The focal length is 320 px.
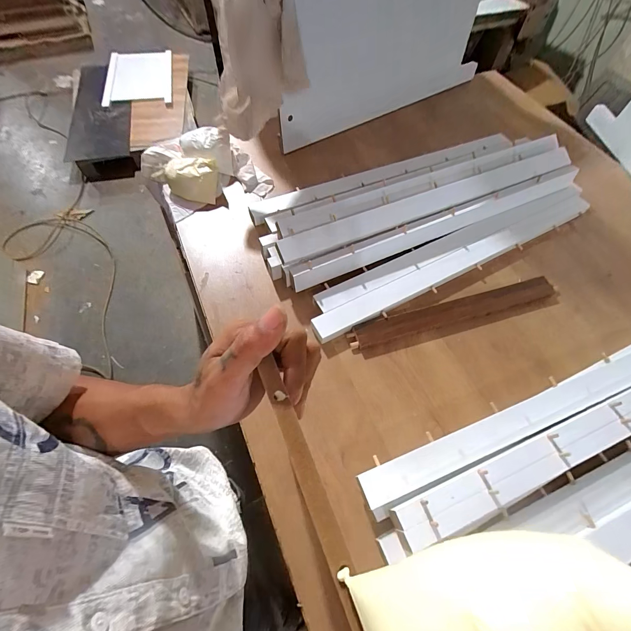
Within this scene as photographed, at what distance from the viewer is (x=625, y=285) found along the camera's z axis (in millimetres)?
734

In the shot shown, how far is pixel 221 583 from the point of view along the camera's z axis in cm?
30.8

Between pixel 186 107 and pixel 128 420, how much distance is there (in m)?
2.66

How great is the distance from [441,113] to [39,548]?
1.35 metres

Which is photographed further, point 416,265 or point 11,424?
point 416,265

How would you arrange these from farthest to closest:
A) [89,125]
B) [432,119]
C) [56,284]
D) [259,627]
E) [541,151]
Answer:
[89,125]
[56,284]
[432,119]
[541,151]
[259,627]

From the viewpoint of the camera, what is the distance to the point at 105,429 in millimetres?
294

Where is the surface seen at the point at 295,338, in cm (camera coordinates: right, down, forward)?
(-1.4, 1.6, 22.1)

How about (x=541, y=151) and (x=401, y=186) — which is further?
(x=541, y=151)

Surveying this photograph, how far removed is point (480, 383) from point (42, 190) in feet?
8.75

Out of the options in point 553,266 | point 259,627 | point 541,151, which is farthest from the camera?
point 541,151

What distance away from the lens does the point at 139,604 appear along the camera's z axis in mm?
222

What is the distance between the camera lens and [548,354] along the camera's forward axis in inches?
25.63

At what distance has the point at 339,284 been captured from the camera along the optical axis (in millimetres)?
678

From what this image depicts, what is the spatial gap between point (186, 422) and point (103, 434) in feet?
0.37

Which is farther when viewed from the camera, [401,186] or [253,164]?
[253,164]

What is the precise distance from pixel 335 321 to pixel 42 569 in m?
0.51

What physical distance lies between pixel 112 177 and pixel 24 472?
7.637 feet

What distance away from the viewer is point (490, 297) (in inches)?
27.09

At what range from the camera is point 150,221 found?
188.5cm

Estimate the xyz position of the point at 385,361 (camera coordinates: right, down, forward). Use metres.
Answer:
(0.134, 0.089, 0.622)

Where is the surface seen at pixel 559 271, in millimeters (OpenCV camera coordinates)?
(563, -102, 745)

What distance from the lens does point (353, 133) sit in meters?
1.01
